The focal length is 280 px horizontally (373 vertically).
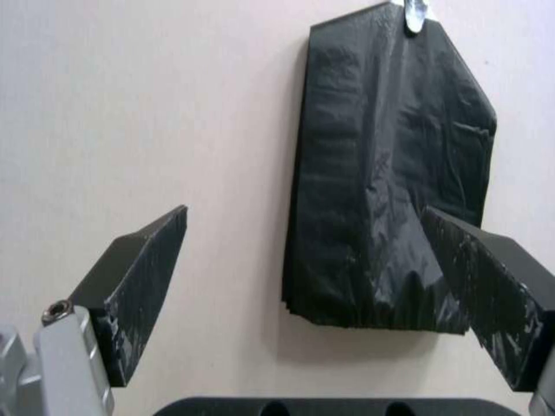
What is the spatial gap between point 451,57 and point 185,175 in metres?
0.395

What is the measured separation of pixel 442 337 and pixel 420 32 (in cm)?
36.6

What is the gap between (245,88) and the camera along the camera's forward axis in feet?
1.232

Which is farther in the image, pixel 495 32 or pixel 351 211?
pixel 495 32

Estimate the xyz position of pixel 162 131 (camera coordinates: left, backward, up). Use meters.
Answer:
(0.147, -0.360, 0.076)

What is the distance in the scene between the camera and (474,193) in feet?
1.364

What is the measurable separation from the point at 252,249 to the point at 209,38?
8.59 inches

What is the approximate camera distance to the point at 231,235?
382 millimetres

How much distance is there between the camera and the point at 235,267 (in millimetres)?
386

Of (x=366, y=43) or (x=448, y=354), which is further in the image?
(x=448, y=354)

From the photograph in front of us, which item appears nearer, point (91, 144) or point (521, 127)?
point (91, 144)

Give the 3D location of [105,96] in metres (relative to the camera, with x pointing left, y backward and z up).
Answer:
(0.213, -0.347, 0.107)

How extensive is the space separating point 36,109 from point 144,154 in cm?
13.0

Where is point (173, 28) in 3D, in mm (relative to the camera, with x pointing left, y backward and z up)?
(132, -357, 175)

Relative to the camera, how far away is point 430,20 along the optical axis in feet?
1.293

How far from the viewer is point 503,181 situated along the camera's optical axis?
0.463 meters

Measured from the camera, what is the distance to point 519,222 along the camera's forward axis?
1.554 ft

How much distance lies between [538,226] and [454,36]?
0.292m

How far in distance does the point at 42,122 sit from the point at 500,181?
2.207 ft

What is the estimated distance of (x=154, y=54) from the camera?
13.96 inches

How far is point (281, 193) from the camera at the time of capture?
39.1 centimetres
